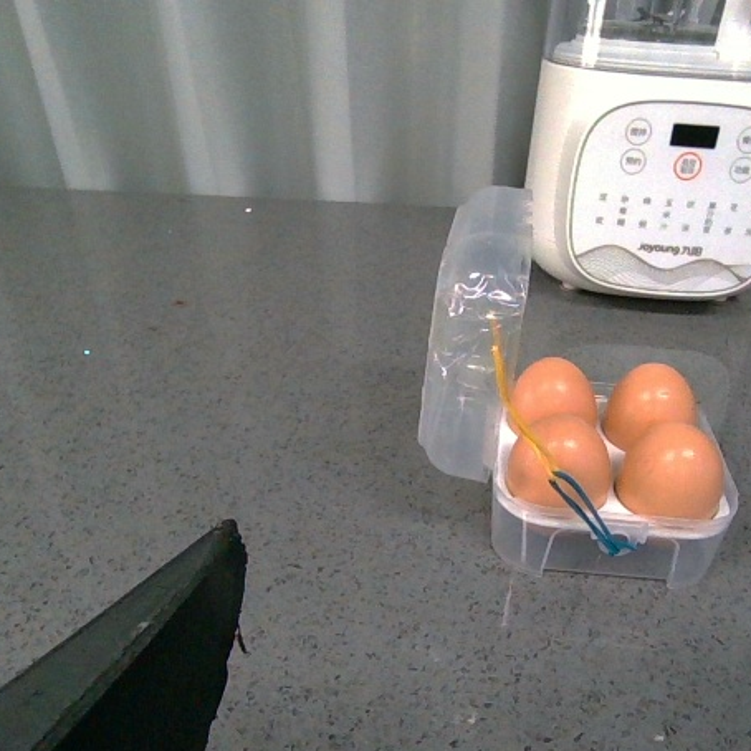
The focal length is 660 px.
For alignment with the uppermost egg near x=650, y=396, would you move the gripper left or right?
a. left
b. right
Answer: b
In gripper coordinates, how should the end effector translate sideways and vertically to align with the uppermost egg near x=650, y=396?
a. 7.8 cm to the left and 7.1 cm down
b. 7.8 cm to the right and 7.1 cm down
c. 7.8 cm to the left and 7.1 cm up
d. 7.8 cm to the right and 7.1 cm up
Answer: b
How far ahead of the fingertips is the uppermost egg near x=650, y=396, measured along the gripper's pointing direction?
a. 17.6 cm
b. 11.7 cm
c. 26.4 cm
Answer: a
